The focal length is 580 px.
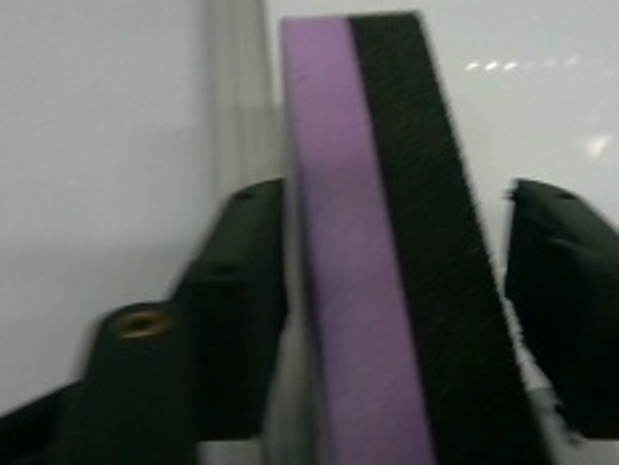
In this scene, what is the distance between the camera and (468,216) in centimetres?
8.4

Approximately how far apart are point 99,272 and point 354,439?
4.05 inches

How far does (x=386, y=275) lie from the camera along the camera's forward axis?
0.08 m

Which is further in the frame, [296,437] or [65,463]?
[296,437]

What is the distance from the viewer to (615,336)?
0.07 m

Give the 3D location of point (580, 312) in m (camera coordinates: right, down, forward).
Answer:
(0.037, 0.011, 0.076)

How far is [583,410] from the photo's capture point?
0.259 ft

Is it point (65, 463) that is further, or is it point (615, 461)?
point (615, 461)

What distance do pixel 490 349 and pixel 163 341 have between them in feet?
0.13

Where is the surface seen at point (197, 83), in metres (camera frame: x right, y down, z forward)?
(-0.034, -0.046, 0.179)

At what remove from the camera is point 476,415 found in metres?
0.07

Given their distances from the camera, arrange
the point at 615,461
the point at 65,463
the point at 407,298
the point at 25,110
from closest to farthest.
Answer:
the point at 65,463
the point at 407,298
the point at 615,461
the point at 25,110

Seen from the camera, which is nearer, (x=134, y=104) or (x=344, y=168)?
(x=344, y=168)

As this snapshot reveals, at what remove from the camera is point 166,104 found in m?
0.18

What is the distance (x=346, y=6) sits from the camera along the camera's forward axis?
0.19 meters

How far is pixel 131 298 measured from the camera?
0.15 metres

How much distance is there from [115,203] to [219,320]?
3.71 inches

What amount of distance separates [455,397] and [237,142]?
0.365ft

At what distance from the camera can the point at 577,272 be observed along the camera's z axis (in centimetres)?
7.6

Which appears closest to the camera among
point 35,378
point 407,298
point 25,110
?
point 407,298

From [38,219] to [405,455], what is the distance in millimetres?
127

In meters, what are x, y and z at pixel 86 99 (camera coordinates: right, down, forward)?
(-0.067, -0.040, 0.176)

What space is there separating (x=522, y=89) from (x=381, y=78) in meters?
0.10
